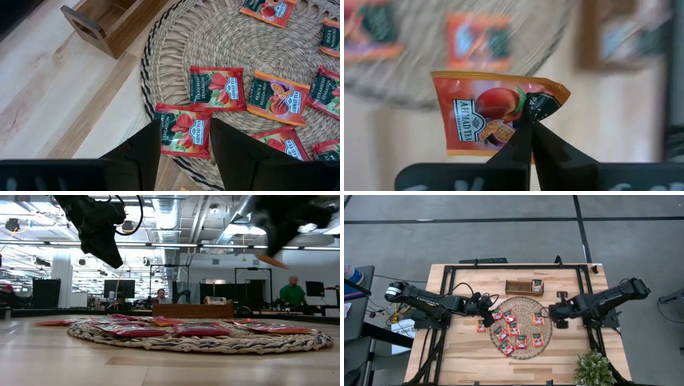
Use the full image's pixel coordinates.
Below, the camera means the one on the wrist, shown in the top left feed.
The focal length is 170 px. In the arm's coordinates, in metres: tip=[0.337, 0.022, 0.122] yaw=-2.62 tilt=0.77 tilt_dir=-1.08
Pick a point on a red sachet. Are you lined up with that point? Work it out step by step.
Red sachet: pixel (183, 139)
Where the gripper would land, going straight down: (177, 149)
Gap right in the picture ≈ 0.008 m
Gap up in the picture ≈ 0.012 m
Picture right, in the arm's axes = (cos(yaw), sin(yaw)) = (cos(-2.62), sin(-2.62)) = (-0.867, -0.498)
Picture up, in the arm's axes = (-sin(yaw), cos(yaw)) = (0.498, -0.867)
Move = gap right · picture right + gap up · picture up = 0.008 · (-0.867, -0.498) + 0.012 · (0.498, -0.867) = (-0.001, -0.014) m
Target = tip + move = (0.337, 0.022) + (-0.001, -0.014) = (0.336, 0.008) m
Length of the move = √((-0.001)² + (-0.014)²) = 0.014 m
Lined up (within 0.02 m)? 0.014 < 0.02, so yes
